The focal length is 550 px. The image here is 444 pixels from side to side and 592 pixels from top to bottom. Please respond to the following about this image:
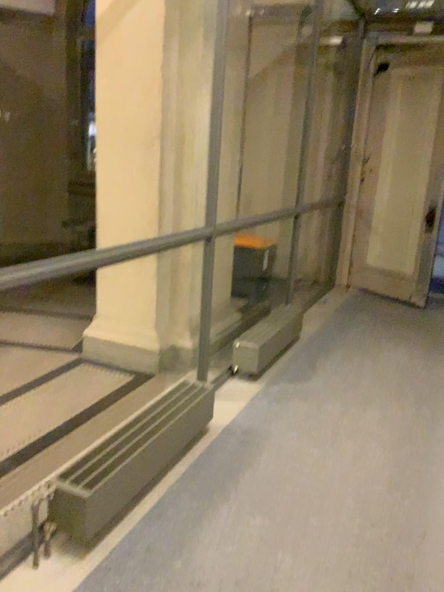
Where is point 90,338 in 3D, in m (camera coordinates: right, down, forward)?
(-1.02, 0.33, 4.24)

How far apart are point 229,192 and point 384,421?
2.27m

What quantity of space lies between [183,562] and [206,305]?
1612mm

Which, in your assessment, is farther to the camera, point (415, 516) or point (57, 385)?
point (57, 385)

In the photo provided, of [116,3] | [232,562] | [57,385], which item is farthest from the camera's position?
[57,385]

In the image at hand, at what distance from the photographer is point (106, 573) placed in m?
2.18

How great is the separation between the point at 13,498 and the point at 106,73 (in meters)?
2.77

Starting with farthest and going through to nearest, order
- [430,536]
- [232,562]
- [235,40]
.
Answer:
[235,40] → [430,536] → [232,562]

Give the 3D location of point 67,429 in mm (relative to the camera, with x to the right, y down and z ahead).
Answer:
(-957, 824, 3382)

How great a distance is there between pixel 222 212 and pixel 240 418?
1.86m

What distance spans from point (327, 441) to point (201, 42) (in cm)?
278

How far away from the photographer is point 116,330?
4.19 meters

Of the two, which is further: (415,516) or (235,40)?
(235,40)

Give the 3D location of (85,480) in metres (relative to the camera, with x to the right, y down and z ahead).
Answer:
(-0.58, 0.78, 2.30)

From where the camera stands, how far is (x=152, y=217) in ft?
13.2

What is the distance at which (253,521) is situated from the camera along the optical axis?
2572mm

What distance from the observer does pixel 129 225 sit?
159 inches

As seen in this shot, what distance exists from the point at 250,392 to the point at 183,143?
187 cm

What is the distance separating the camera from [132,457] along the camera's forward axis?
251cm

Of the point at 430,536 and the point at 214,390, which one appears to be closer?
the point at 430,536

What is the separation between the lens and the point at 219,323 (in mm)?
4699

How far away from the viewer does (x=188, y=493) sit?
2764 mm

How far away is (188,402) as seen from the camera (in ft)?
10.3
